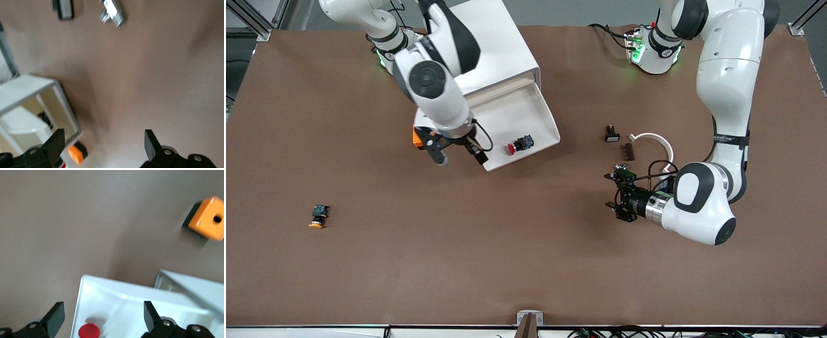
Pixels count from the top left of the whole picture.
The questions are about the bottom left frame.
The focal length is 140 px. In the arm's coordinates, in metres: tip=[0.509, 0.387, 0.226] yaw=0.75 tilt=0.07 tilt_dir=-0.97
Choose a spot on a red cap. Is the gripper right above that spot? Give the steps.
Red cap: pixel (88, 331)
Spot straight below the gripper: (106, 284)
Error right in the picture ≈ -0.034 m
Error up in the picture ≈ -0.089 m
Picture right, in the arm's axes = (cos(yaw), sin(yaw)) = (cos(0.75), sin(0.75)) = (0.732, 0.682)
Picture up, in the arm's axes = (-sin(yaw), cos(yaw)) = (-0.682, 0.732)
Move = error right · picture right + error up · picture up = -0.034 · (0.732, 0.682) + (-0.089) · (-0.682, 0.732) = (0.036, -0.088) m
Target = tip + move = (0.509, 0.387) + (0.036, -0.088) = (0.545, 0.299) m
Length of the move = √(0.036² + (-0.088)²) = 0.095 m
Lined up (within 0.02 m)? 0.095 ≥ 0.02, so no
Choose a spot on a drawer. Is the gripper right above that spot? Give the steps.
Drawer: pixel (119, 306)
Spot straight below the gripper: (106, 284)
Error right in the picture ≈ 0.022 m
Error up in the picture ≈ -0.052 m
Picture right, in the arm's axes = (cos(yaw), sin(yaw)) = (cos(0.75), sin(0.75)) = (0.732, 0.682)
Picture up, in the arm's axes = (-sin(yaw), cos(yaw)) = (-0.682, 0.732)
Move = error right · picture right + error up · picture up = 0.022 · (0.732, 0.682) + (-0.052) · (-0.682, 0.732) = (0.052, -0.023) m
Target = tip + move = (0.509, 0.387) + (0.052, -0.023) = (0.561, 0.364) m
Length of the move = √(0.052² + (-0.023)²) = 0.057 m
Lined up (within 0.02 m)? 0.057 ≥ 0.02, so no
